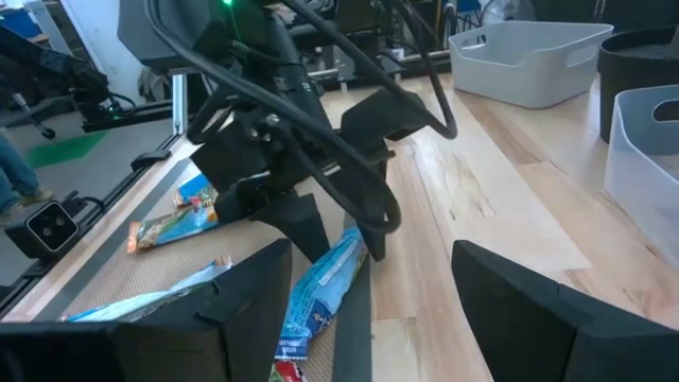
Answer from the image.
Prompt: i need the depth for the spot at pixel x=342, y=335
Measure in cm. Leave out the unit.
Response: 23.6

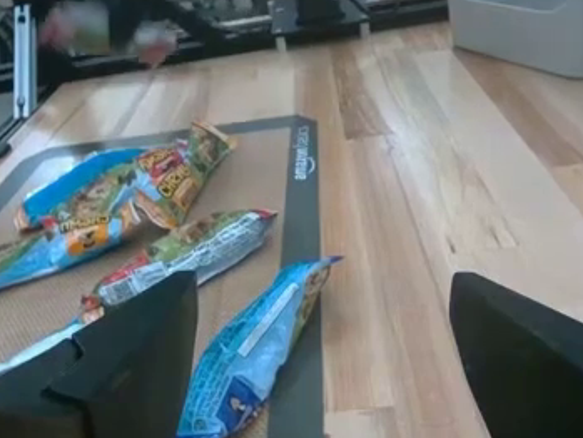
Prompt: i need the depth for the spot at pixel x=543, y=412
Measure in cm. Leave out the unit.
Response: 7.8

